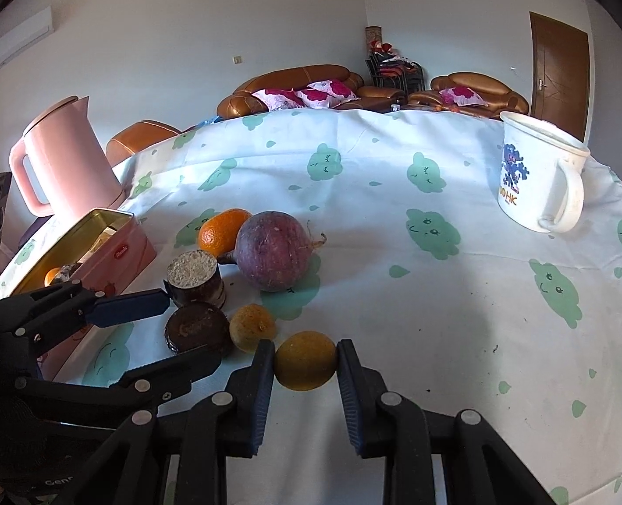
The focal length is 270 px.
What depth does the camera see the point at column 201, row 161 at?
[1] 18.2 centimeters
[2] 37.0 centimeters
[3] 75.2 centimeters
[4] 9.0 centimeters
[2] 37.0 centimeters

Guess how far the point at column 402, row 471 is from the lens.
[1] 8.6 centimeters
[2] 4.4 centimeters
[2] 4.4 centimeters

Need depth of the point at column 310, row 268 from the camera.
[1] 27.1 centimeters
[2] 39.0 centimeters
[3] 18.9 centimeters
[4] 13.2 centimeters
[3] 18.9 centimeters

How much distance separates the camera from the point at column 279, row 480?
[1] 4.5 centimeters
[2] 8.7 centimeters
[2] 8.7 centimeters

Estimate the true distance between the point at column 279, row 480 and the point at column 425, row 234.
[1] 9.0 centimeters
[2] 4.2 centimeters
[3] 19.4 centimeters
[3] 19.4 centimeters

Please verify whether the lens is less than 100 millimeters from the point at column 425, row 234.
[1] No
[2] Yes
[1] No

